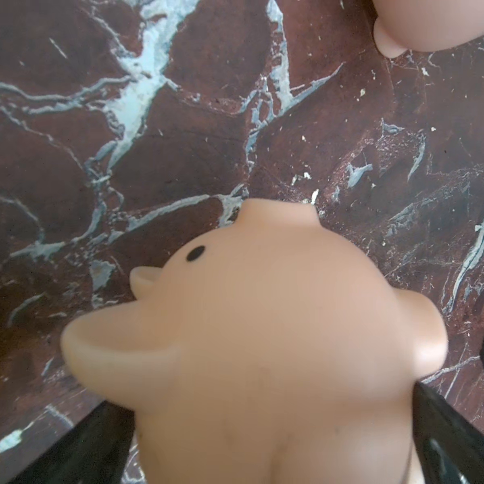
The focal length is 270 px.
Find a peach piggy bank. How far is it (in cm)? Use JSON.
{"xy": [267, 351], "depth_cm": 6.8}
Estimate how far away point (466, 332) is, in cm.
25.9
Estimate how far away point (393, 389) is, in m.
0.077
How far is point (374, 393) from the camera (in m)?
0.073
